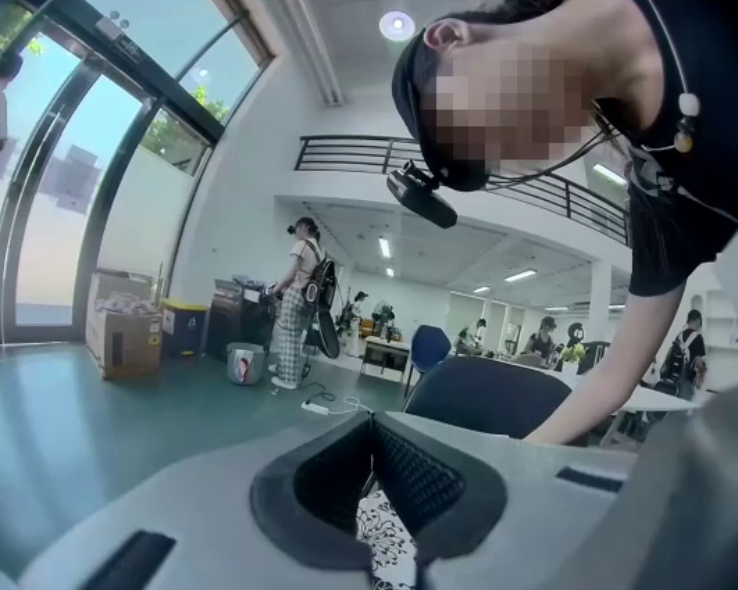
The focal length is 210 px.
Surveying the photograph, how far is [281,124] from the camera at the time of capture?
2.571 metres

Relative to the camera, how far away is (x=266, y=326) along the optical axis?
2230 mm

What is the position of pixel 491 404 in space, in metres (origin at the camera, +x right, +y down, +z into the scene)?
(0.290, 0.255, 0.416)

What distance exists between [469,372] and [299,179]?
11.168 ft

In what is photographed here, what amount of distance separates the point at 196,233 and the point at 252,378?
169.3 centimetres

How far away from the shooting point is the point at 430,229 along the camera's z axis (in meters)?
3.639

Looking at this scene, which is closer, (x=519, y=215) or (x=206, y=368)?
(x=206, y=368)

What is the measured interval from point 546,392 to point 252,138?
11.504 feet

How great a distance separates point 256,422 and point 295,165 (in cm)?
365.4

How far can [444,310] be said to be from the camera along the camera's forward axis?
17.835 ft

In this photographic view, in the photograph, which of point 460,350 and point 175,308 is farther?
point 460,350

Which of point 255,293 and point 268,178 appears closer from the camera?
point 255,293

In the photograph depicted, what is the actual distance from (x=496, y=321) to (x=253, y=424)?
5775 mm

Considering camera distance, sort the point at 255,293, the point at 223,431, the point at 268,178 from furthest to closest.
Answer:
1. the point at 268,178
2. the point at 255,293
3. the point at 223,431

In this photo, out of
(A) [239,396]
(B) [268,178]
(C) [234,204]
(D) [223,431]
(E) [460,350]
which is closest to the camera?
(D) [223,431]

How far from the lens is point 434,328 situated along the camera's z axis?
7.187 ft

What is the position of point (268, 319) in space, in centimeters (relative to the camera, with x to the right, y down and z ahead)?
(-115.4, 27.9, 226.2)

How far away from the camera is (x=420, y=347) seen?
205.1 centimetres

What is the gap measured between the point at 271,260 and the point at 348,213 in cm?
161.4

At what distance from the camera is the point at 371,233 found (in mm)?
4464

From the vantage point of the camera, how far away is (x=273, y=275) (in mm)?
3369

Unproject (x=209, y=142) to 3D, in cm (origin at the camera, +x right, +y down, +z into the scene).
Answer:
(-187.7, -186.6, 183.8)

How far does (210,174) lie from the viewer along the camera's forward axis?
1894 mm
